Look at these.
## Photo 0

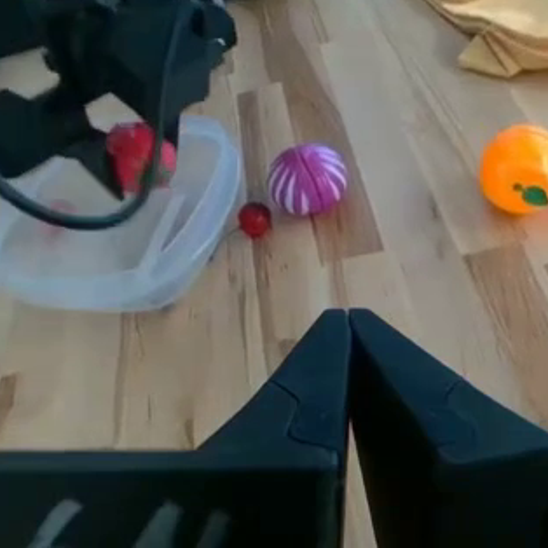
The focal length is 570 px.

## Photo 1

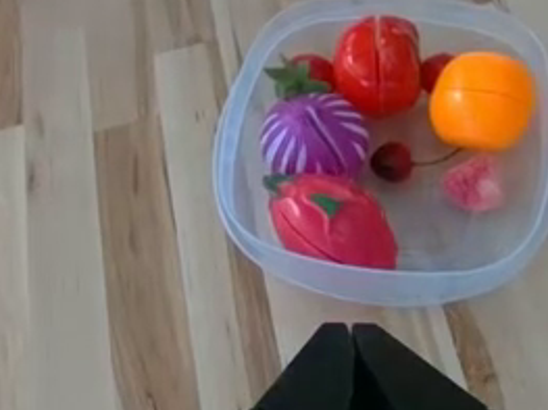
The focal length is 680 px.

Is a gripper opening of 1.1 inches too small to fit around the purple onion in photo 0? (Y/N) Y
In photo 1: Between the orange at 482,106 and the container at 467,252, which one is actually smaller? the orange
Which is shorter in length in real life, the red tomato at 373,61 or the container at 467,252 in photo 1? the red tomato
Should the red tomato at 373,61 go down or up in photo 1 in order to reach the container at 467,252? down
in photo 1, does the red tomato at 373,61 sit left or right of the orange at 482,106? left
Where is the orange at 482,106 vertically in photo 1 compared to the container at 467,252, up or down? up
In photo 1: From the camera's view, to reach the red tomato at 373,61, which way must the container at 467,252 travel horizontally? left
